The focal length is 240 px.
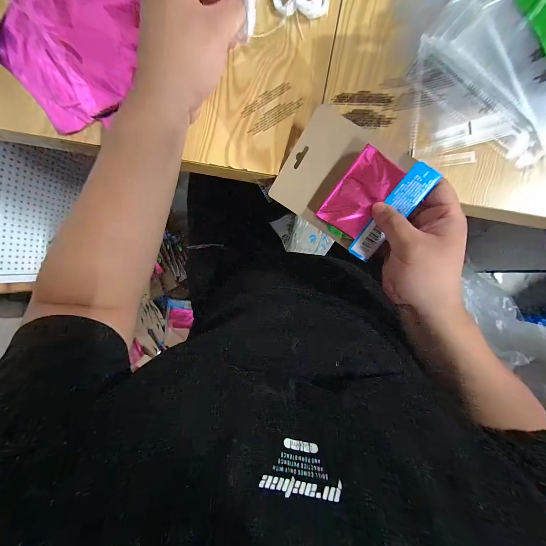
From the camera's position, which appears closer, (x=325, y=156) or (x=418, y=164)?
(x=418, y=164)

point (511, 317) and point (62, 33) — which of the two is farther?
point (511, 317)

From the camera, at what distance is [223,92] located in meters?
0.298

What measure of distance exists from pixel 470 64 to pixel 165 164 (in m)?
0.358

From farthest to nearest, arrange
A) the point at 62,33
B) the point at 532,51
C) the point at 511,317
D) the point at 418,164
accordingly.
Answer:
the point at 511,317 → the point at 62,33 → the point at 532,51 → the point at 418,164

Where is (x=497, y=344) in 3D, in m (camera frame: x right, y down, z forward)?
(0.539, 0.172, 0.577)

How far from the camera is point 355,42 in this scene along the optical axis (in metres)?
0.285

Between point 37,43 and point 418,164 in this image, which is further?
point 37,43

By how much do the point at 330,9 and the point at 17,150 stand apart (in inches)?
30.59

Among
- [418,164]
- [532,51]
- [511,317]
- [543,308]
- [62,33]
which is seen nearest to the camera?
[418,164]

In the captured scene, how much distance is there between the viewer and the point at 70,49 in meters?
0.304

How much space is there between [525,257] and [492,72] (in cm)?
54.6

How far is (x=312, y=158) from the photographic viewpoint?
284mm

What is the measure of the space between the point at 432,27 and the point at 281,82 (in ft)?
0.591

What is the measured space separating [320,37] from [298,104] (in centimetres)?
8.4

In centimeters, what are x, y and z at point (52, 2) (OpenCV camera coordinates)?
(-27.7, -33.9, 30.1)

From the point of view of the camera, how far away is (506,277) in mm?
1012

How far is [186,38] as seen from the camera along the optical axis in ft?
0.660

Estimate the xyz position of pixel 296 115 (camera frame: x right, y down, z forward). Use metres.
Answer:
(0.029, -0.192, 0.292)

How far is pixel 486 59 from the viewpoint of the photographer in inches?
10.64

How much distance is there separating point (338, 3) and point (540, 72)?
0.242 metres

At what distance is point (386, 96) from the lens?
0.934ft

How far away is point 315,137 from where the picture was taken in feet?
0.910
